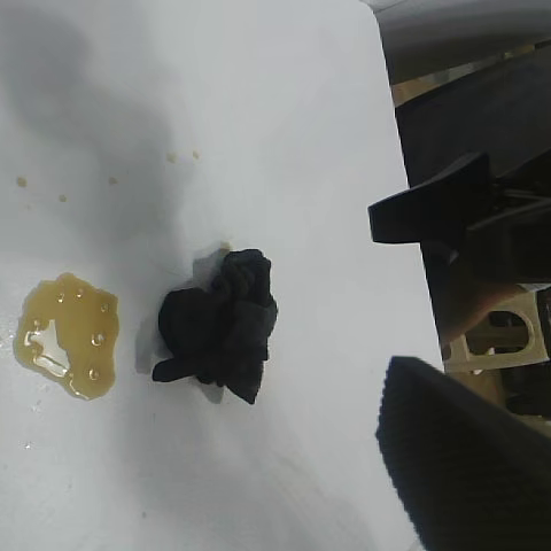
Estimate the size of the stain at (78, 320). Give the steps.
Physical span ≈ 5.5 cm
Edge pixels: (51, 378), (94, 288)
Span in pixels = √((94 - 51)² + (378 - 288)²) = 100 px
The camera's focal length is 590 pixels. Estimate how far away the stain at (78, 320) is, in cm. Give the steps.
Depth = focal length × physical span / span in pixels = 590 × 5.5 / 100 = 32.5 cm
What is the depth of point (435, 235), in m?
0.277
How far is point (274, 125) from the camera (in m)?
0.487
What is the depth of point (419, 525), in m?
0.102
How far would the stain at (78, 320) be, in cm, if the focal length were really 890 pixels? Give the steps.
Depth = focal length × physical span / span in pixels = 890 × 5.5 / 100 = 49.0 cm
